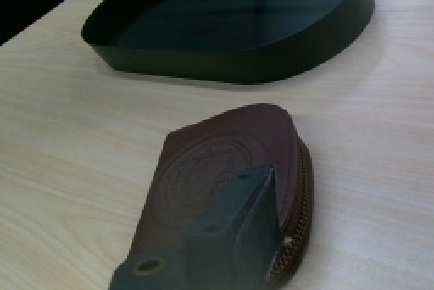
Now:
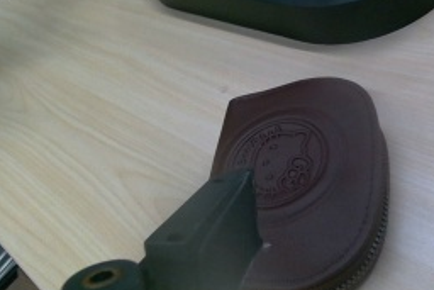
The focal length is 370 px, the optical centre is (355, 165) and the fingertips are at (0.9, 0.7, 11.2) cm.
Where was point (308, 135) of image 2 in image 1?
[235, 151]
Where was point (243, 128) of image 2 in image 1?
[177, 154]
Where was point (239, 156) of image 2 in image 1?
[173, 178]
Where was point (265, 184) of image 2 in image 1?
[195, 196]
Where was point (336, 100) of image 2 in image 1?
[260, 121]
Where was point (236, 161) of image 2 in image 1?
[169, 183]
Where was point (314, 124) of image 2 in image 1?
[240, 142]
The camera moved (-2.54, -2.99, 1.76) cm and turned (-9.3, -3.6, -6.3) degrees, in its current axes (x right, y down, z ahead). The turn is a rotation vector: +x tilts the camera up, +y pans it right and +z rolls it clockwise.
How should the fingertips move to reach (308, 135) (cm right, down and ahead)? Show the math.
In image 1: (235, 151)
Lens distortion: small
Without the rotation = (235, 151) rotated by (9.3, 3.6, 6.3) degrees = (263, 79)
Disparity in y = 79 - 135 = -56 px
Pixels from centre = 79 - 165 = -86 px
Depth = (focal length * move down - pixels from centre * move ahead) / disparity = (370 * (-2.99) - (-86) * 1.76) / (-56) = (-1106.3 - (-151.36)) / (-56) = -954.94 / (-56) = 17.1 cm
Right of the camera = (x - centre x) * depth / focal length = (308 - 355) * 17.1 / 370 = -2.2 cm
Down from the camera = (y - centre y) * depth / focal length = (135 - 165) * 17.1 / 370 = -1.4 cm
From the fingertips = (right, down, depth) - fingertips = (-2.2, -1.4, 17.1) - (0.9, 0.7, 11.2) = (-3.1, -2.1, 5.9) cm
If I closed now, would that point be between the fingertips? no
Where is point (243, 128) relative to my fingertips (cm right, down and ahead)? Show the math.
In image 1: (177, 154)
Lens distortion: small
Without the rotation = (177, 154) rotated by (9.3, 3.6, 6.3) degrees = (207, 76)
Disparity in y = 76 - 128 = -52 px
Pixels from centre = 76 - 165 = -89 px
Depth = (focal length * move down - pixels from centre * move ahead) / disparity = (370 * (-2.99) - (-89) * 1.76) / (-52) = (-1106.3 - (-156.64)) / (-52) = -949.66 / (-52) = 18.3 cm
Right of the camera = (x - centre x) * depth / focal length = (243 - 355) * 18.3 / 370 = -5.5 cm
Down from the camera = (y - centre y) * depth / focal length = (128 - 165) * 18.3 / 370 = -1.8 cm
From the fingertips = (right, down, depth) - fingertips = (-5.5, -1.8, 18.3) - (0.9, 0.7, 11.2) = (-6.4, -2.5, 7.1) cm
If I closed now, would that point be between the fingertips? no
